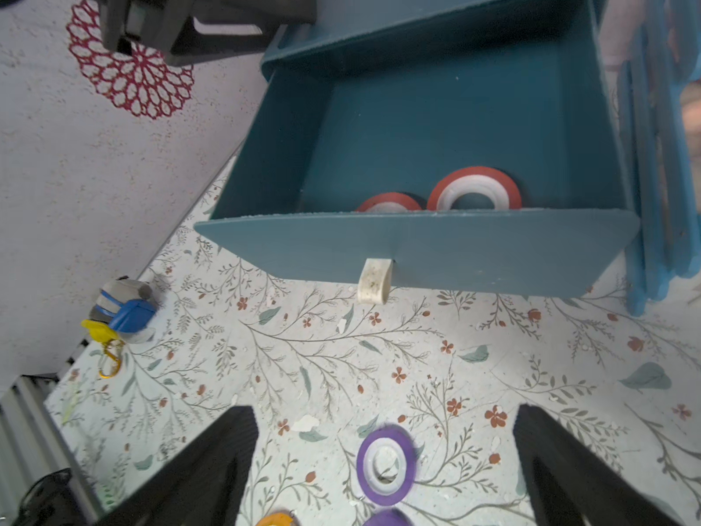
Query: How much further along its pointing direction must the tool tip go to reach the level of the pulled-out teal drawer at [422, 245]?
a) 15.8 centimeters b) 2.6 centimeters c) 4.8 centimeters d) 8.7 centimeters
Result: c) 4.8 centimeters
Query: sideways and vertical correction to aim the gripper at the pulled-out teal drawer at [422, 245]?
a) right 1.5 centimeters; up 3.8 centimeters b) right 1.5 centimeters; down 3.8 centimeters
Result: a) right 1.5 centimeters; up 3.8 centimeters
